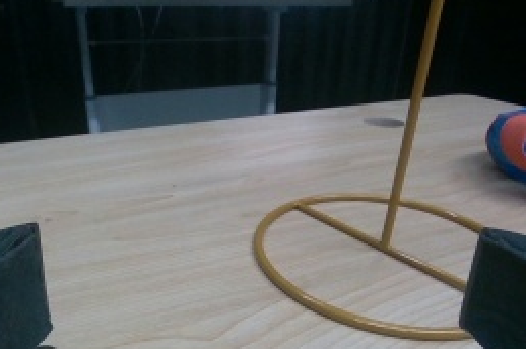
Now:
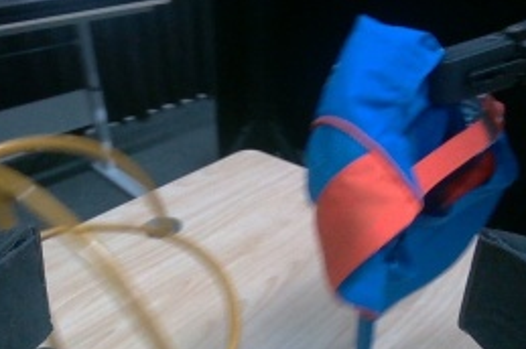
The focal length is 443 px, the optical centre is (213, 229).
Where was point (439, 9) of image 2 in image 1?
out of view
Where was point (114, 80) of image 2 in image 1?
[284, 85]
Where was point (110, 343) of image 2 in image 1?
[347, 168]
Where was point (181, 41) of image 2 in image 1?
[356, 57]
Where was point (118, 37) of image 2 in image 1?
[297, 44]
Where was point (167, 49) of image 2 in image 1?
[340, 63]
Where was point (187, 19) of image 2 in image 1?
[367, 36]
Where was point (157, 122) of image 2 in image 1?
hidden
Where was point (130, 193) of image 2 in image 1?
hidden
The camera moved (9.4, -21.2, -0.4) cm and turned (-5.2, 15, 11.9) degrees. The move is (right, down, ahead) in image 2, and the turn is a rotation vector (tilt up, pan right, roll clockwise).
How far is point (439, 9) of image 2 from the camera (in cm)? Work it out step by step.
Same point in image 1: out of view, so can't triangulate
Depth ~ 106.6 cm
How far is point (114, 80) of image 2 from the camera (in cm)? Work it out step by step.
Same point in image 1: (284, 85)
Lens distortion: small
Without the rotation = (284, 85) rotated by (5.2, -15, -11.9) degrees = (132, 39)
Shift in y = 39 - 80 = -41 px
Pixels from centre = 39 - 229 = -190 px
Depth = (focal length * move down - pixels from centre * move ahead) / shift = (443 * (-21.2) - (-190) * (-0.4)) / (-41) = (-9391.6 - 76) / (-41) = -9467.6 / (-41) = 230.9 cm
